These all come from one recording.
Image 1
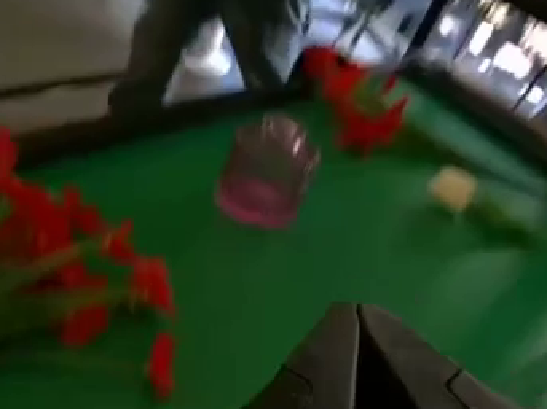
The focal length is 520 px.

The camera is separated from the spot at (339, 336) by 8.6 centimetres.
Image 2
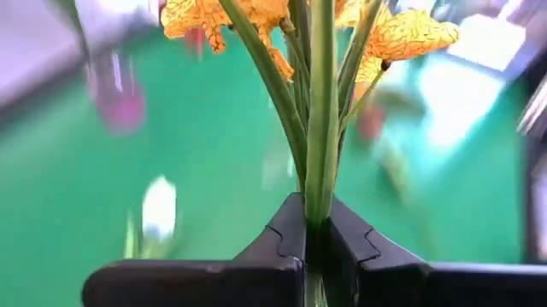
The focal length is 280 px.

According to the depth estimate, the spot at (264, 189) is 38.6 centimetres from the camera.
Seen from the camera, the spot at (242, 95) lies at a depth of 49.2 centimetres.
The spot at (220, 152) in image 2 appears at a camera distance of 41.4 centimetres.
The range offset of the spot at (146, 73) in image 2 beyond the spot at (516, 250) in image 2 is 11.8 centimetres.
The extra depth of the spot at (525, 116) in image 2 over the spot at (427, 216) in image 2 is 13.9 centimetres.
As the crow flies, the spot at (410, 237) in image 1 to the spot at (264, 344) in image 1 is 20.6 centimetres.
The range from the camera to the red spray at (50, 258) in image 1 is 29.5 centimetres.
